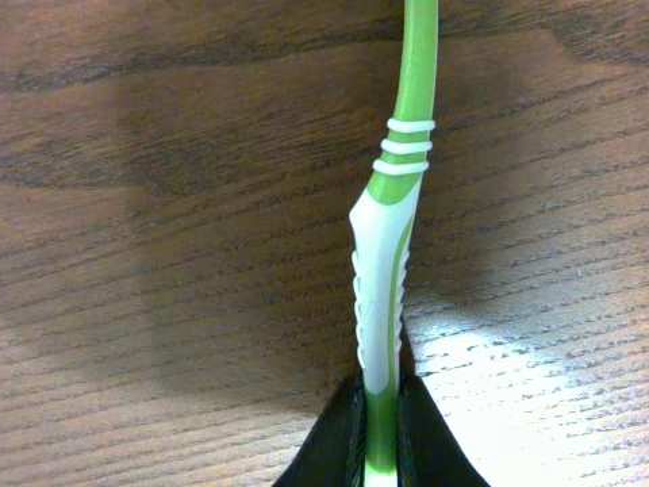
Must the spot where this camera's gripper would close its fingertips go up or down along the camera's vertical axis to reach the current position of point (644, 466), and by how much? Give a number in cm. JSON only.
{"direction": "down", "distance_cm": 1.9}

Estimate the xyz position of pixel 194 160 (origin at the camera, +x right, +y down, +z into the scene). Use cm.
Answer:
(-2.4, -1.6, 8.6)

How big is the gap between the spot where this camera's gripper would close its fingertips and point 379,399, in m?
0.008

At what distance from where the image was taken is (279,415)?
0.099 metres

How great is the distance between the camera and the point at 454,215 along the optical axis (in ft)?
0.277

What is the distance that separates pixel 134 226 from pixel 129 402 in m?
0.040

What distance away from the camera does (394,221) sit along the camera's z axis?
0.256 ft

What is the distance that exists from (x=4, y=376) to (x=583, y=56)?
134 mm

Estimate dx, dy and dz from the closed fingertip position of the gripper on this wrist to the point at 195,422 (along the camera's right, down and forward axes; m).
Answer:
(-0.038, 0.006, 0.007)

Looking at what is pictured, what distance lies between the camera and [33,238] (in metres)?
0.093

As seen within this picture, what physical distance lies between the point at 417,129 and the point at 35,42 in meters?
0.069

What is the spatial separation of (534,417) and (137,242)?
0.093m

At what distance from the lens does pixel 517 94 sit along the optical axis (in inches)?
3.04

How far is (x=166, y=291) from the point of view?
9.3 centimetres

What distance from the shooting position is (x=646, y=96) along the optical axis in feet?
0.247

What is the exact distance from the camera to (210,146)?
8.5 cm

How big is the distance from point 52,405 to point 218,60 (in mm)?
83

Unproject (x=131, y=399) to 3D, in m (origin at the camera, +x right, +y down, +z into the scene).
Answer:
(-0.042, 0.034, 0.101)

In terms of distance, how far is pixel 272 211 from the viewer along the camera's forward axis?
87 millimetres

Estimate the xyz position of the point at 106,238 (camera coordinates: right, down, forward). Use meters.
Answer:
(-0.043, -0.001, 0.091)

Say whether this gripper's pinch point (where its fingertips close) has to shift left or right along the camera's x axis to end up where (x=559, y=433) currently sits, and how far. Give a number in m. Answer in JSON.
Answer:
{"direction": "right", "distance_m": 0.045}

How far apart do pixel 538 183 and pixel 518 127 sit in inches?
0.45
